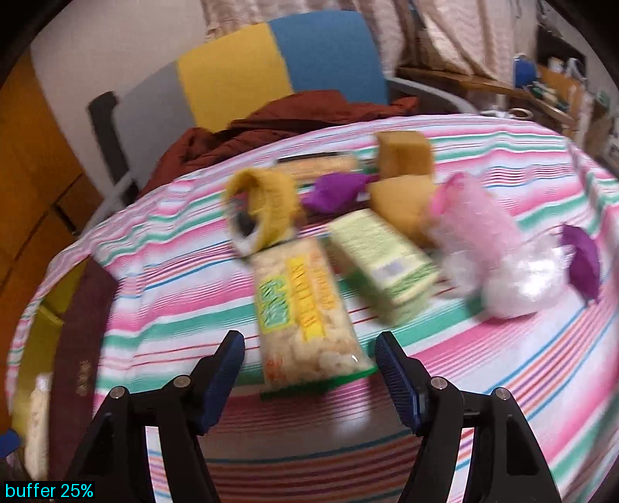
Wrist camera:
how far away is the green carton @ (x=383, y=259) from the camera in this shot 11.8 centimetres from the camera.
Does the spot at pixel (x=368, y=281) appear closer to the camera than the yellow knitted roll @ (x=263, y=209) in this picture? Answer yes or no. Yes.
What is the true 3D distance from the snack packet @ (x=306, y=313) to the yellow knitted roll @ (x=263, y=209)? approx 6.9 centimetres
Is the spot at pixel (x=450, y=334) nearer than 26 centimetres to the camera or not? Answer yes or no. Yes.
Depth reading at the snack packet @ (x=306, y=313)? Roughly 11.8 centimetres.
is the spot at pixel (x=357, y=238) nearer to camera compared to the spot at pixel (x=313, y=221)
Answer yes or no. Yes.
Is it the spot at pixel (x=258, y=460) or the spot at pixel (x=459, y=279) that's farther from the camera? the spot at pixel (x=459, y=279)
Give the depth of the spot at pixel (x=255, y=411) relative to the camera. It's roughly 10.8 centimetres from the lens.
